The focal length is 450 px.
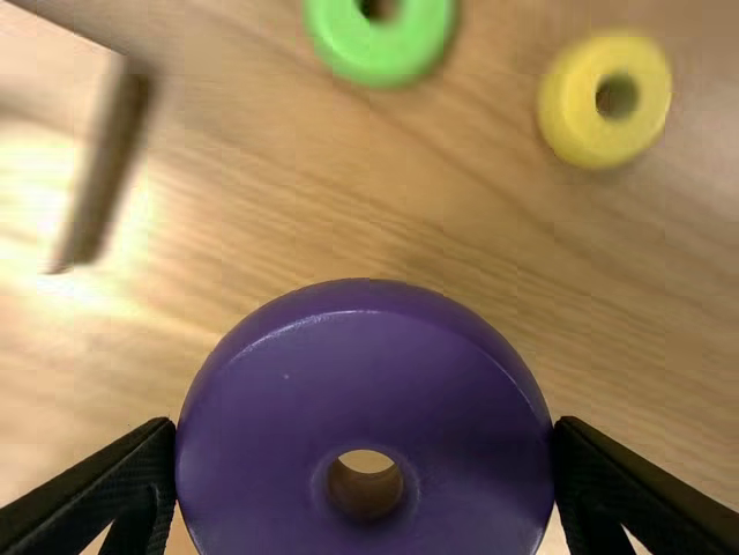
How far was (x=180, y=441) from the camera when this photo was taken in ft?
0.28

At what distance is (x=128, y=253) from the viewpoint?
0.18 meters

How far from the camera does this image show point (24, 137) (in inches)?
5.98

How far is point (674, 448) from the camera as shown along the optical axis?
0.22 m

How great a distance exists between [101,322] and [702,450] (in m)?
0.29

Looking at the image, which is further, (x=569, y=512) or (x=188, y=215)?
(x=188, y=215)

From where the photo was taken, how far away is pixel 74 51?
0.487ft

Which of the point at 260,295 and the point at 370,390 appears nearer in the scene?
the point at 370,390

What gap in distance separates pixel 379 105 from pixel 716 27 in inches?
5.56

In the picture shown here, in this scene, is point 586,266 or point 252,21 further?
point 586,266

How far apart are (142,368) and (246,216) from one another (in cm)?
8.1

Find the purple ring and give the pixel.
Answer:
[366, 383]

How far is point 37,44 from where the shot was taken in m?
0.15

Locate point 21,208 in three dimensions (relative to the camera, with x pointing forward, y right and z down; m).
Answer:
(0.157, -0.121, -0.025)

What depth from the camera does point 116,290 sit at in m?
0.19

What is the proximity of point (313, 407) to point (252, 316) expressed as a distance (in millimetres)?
22

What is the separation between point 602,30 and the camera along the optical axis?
0.18m

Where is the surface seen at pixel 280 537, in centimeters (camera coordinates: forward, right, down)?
(8.5, -1.6, 4.9)
